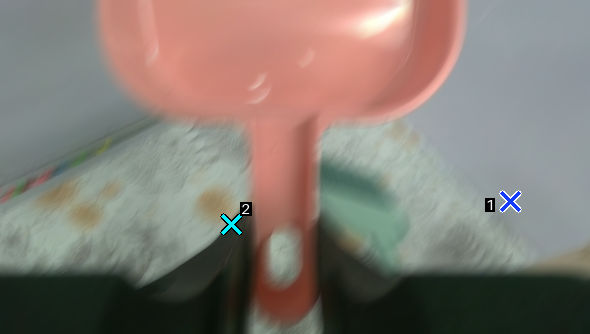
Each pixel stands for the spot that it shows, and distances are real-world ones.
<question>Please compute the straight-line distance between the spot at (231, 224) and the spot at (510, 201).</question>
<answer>29.7 in</answer>
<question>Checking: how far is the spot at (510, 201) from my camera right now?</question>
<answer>28.0 in</answer>
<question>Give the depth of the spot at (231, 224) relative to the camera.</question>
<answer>5.0 in</answer>
